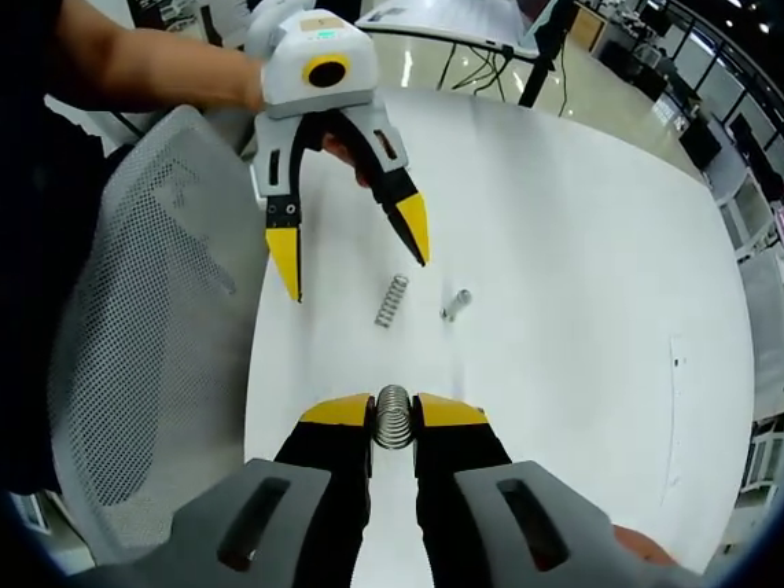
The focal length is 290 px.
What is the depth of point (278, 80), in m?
0.129
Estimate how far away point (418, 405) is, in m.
0.102
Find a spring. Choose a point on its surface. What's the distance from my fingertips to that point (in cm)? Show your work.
Where the fingertips would meet: pixel (391, 402), depth ≈ 12.5 cm
Spring: pixel (397, 287), depth ≈ 28.7 cm
Ahead = object depth − fingertip depth = 28.7 − 12.5 = 16.2 cm
Right of the fingertips ≈ 1.1 cm
Down from the fingertips ≈ -4.4 cm
Total distance = √(ahead² + right² + down²) = √(16.2² + 1.1² + (-4.4)²) = 16.8 cm
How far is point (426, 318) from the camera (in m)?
0.281
